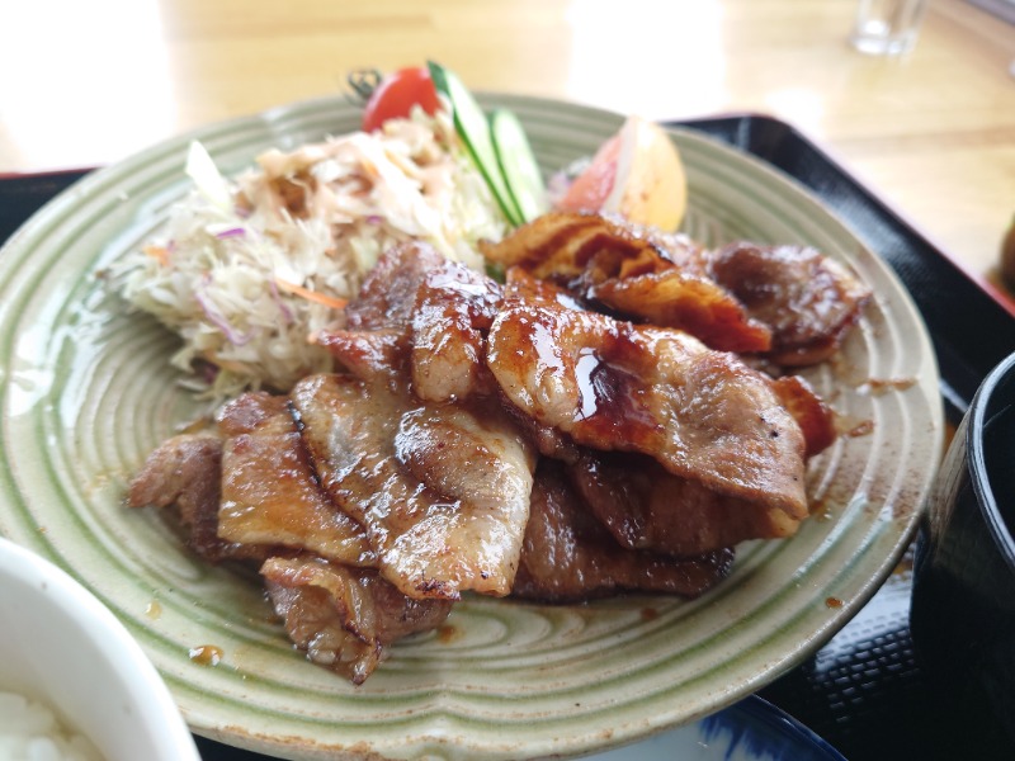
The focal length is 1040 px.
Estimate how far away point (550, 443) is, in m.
0.237
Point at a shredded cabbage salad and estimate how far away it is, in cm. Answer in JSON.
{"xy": [302, 246], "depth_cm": 32.5}
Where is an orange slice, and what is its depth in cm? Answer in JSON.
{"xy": [633, 178], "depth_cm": 33.6}
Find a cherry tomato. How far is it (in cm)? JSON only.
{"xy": [400, 97], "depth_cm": 39.4}
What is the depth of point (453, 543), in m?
0.219
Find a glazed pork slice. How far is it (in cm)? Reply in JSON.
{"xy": [652, 398], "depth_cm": 24.1}
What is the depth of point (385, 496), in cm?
23.0
